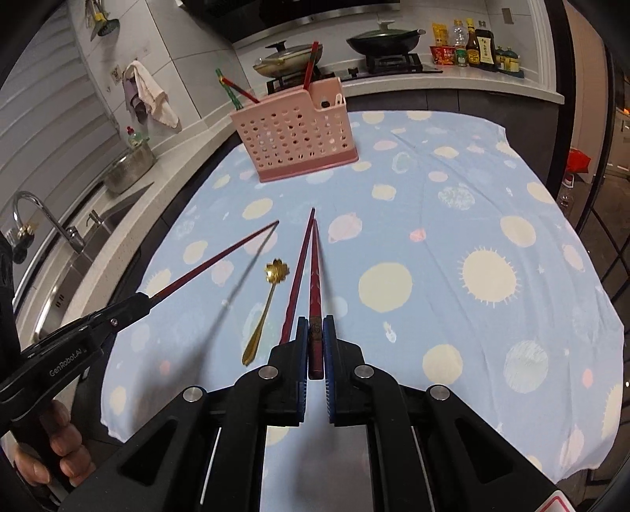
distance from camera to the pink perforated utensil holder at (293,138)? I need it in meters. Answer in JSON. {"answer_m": 0.355}
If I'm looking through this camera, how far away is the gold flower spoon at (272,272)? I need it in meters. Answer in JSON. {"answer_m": 0.262}
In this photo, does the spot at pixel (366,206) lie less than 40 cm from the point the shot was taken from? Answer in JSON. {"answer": true}
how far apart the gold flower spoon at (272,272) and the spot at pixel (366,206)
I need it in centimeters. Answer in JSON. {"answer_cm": 14.4}
